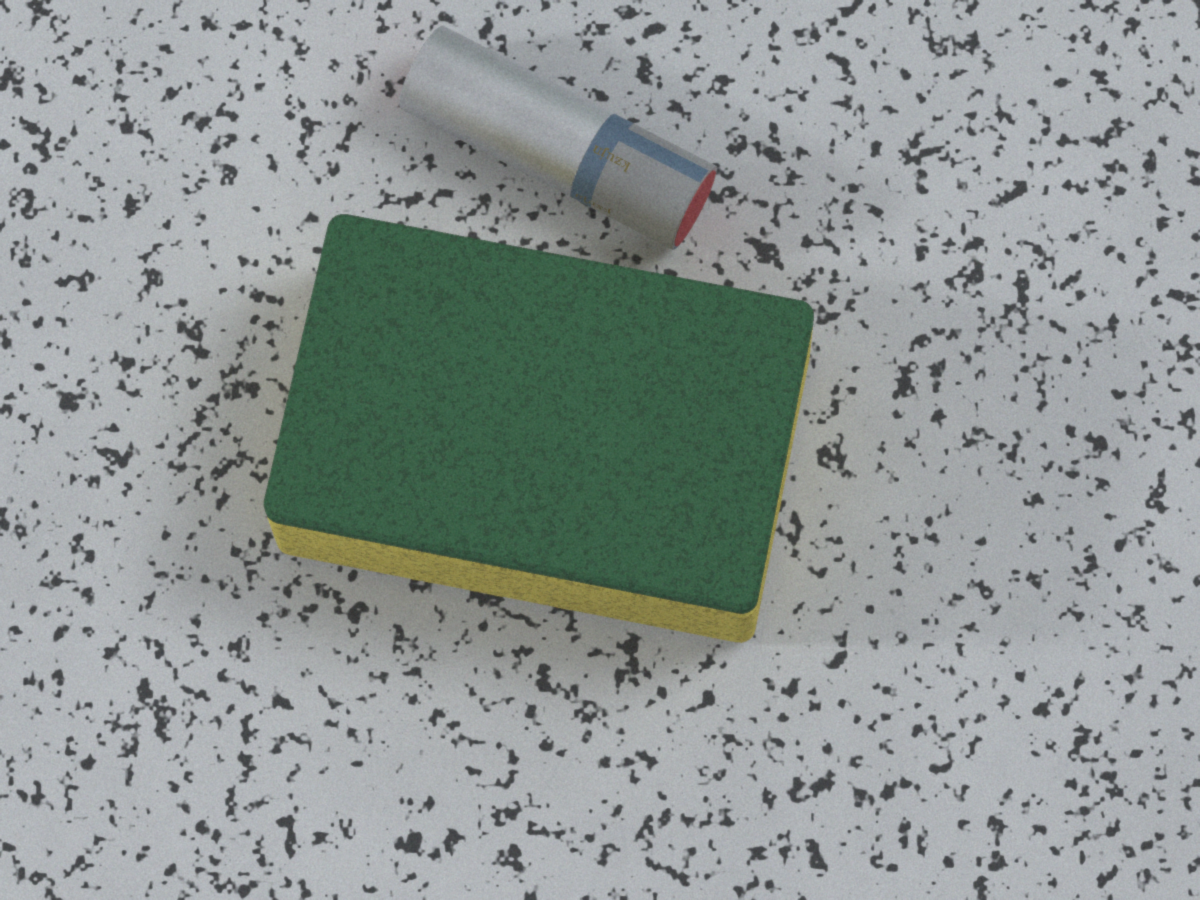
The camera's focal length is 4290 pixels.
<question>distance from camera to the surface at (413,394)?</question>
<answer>36 inches</answer>
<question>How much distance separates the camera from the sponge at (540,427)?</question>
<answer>36 inches</answer>
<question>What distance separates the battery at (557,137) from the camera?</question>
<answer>37 inches</answer>
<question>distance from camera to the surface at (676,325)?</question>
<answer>36 inches</answer>
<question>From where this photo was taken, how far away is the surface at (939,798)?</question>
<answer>36 inches</answer>
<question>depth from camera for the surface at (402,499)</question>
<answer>36 inches</answer>
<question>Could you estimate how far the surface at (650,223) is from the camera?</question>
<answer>37 inches</answer>
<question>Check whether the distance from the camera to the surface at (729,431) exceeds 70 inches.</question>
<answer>no</answer>
